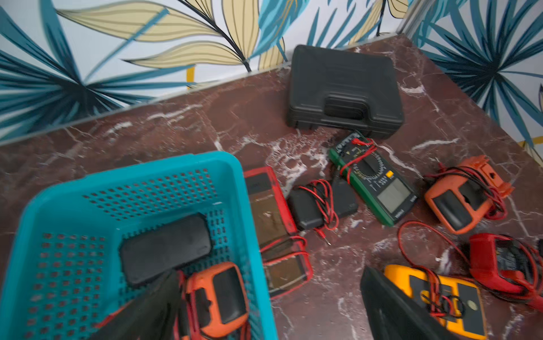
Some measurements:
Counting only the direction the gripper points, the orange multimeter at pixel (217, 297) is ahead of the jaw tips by 88 mm.
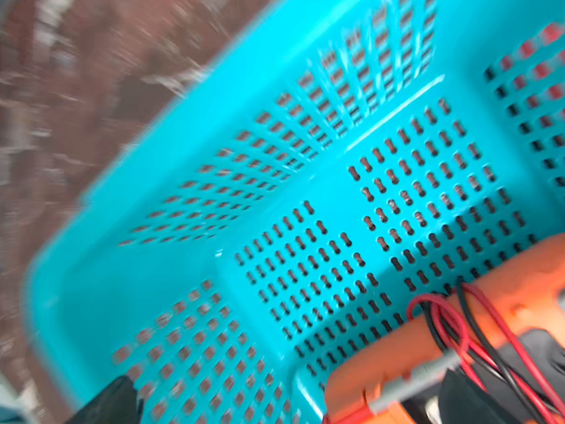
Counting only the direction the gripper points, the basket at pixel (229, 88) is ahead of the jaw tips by 52 mm.
